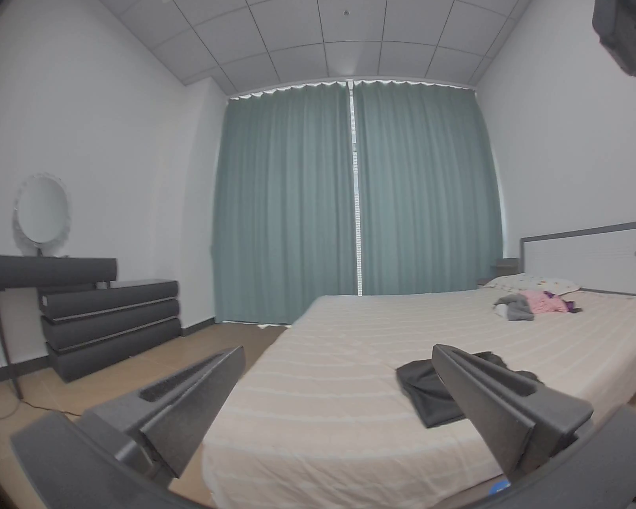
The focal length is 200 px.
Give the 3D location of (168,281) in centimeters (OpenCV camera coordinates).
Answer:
(-140.7, 25.6, 170.6)

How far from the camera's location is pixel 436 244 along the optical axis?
1892 millimetres

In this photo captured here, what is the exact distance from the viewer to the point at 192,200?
194.0 centimetres

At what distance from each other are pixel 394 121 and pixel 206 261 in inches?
103.62

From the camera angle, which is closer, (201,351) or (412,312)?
(412,312)

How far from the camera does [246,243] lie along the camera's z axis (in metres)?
2.24

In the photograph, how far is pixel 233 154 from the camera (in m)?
2.26

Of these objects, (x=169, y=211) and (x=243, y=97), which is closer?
(x=169, y=211)

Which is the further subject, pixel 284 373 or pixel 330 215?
pixel 330 215

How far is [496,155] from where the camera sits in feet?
5.52

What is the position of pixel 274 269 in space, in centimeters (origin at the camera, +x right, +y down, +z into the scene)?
(-46.8, 16.6, 220.8)

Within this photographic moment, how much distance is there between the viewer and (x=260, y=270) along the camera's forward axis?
223.0 centimetres

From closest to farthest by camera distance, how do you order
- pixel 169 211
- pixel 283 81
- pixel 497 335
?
pixel 497 335, pixel 169 211, pixel 283 81

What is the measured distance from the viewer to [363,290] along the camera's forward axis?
2009 mm

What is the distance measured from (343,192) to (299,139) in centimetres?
82.3

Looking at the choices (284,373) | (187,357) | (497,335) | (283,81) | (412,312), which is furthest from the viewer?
(283,81)

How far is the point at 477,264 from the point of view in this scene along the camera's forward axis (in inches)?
72.30

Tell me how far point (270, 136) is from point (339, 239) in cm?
146.7

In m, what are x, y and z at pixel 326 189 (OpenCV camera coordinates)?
(0.077, -0.678, 2.084)

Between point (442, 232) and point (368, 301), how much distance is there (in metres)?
1.17

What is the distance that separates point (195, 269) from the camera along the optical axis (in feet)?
6.62

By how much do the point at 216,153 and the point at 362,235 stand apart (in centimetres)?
201.2

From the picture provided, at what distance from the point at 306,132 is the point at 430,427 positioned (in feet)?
8.31
